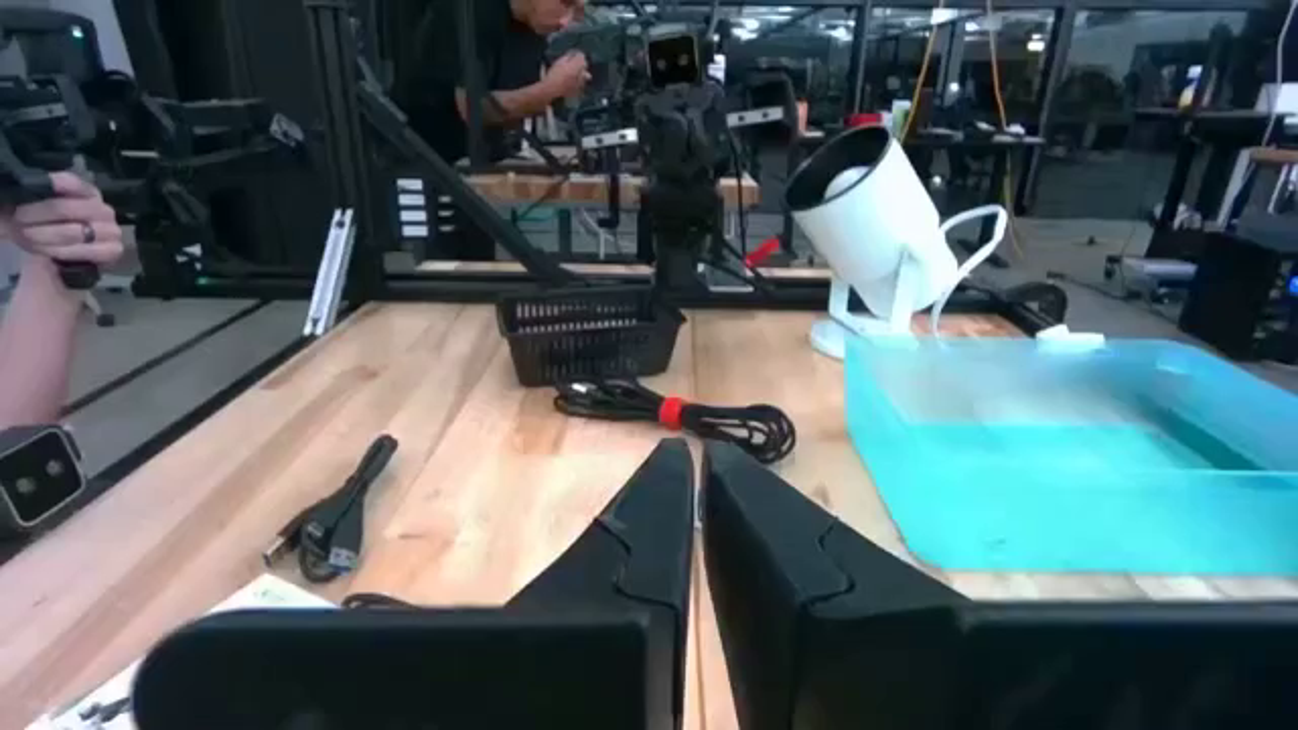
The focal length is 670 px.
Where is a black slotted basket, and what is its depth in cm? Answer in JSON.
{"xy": [593, 333], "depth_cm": 55.9}
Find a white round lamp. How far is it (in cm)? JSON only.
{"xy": [858, 199], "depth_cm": 54.5}
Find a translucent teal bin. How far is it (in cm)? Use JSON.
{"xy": [1092, 493], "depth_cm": 32.5}
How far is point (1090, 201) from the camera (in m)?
4.266
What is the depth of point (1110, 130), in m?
4.017
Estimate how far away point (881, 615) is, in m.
0.053
